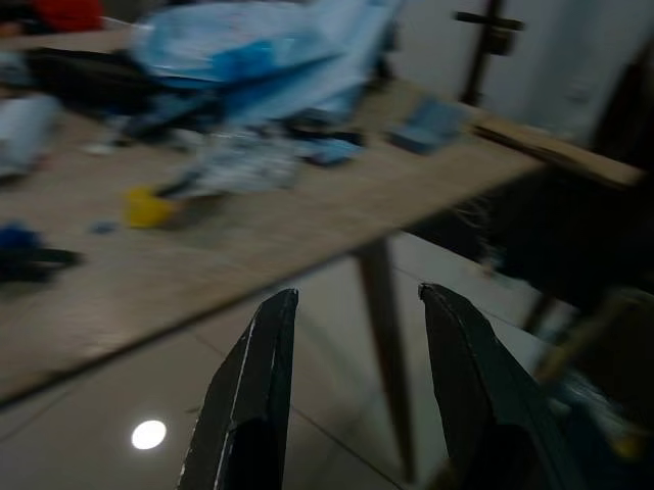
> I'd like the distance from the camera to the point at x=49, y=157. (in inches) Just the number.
14
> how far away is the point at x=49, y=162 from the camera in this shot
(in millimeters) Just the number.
340
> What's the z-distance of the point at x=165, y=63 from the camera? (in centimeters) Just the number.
39
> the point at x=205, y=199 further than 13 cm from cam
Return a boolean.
True
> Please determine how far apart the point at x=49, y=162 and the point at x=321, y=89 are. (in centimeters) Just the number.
24
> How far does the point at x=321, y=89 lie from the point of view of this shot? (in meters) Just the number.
0.40
